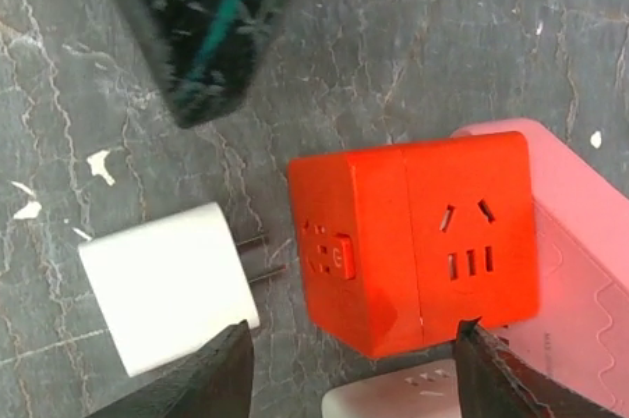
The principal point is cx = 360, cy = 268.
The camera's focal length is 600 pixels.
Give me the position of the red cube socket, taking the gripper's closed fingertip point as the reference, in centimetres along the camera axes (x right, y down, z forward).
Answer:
(1.7, -2.9, 1.8)
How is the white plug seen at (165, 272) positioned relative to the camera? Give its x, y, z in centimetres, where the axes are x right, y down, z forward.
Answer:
(-5.7, 0.1, 17.6)
